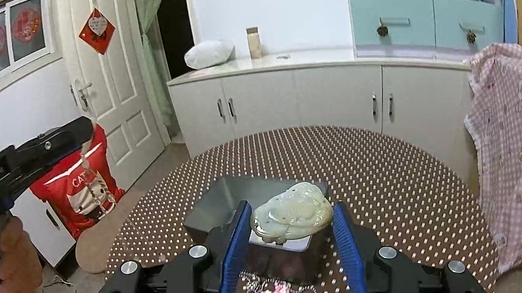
Q1. What's the depth to the round table at (389, 166)? Use cm. Roughly is fine. Return JSON.
A1. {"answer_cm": 37}

Q2. What's the depth to the dark box at (288, 256)? Use cm. Roughly is fine. Return JSON.
A2. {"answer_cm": 19}

Q3. What's the depth to the open grey lid at (230, 202)? Use cm. Roughly is fine. Return JSON.
A3. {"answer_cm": 25}

Q4. What's the depth to the pale green jade pendant at (292, 214)? Use cm. Roughly is fine. Return JSON.
A4. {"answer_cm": 12}

Q5. What's the depth to the white cabinet run at (311, 93)? Use cm. Roughly is fine. Return JSON.
A5. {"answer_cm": 101}

